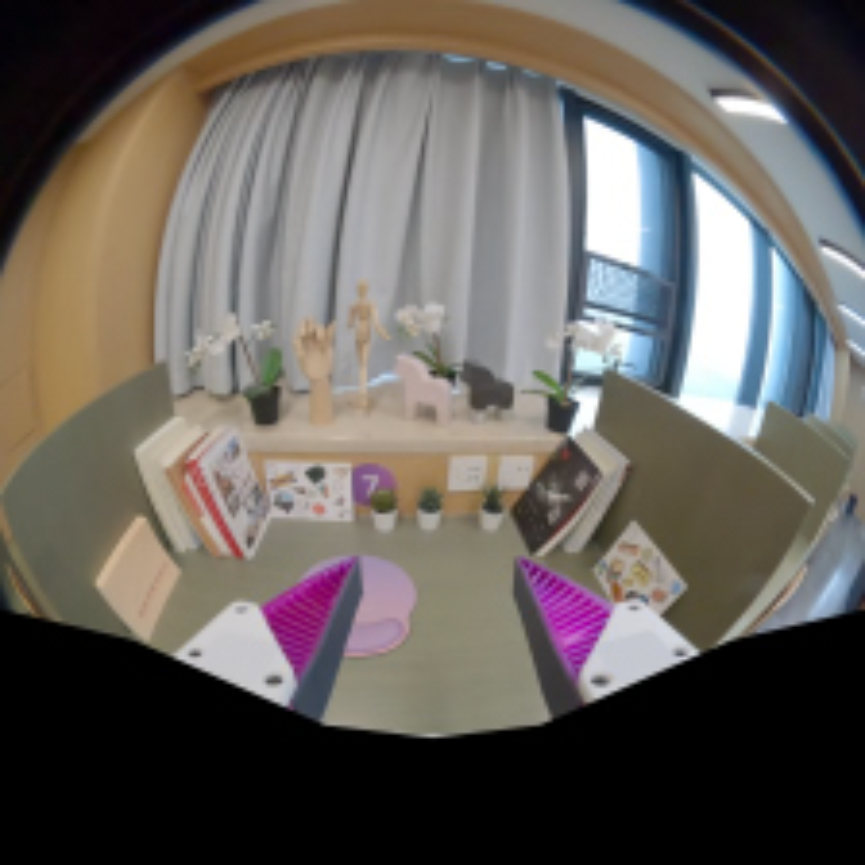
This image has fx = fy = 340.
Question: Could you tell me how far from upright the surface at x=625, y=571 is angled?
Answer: 22°.

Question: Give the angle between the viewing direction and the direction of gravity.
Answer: 66°.

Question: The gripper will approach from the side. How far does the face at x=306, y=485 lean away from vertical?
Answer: 9°.

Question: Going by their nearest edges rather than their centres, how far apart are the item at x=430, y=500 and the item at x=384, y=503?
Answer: 5.0 centimetres.

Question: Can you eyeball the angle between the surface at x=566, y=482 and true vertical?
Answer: 27°.

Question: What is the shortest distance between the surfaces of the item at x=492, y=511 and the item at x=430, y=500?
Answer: 9.1 centimetres.

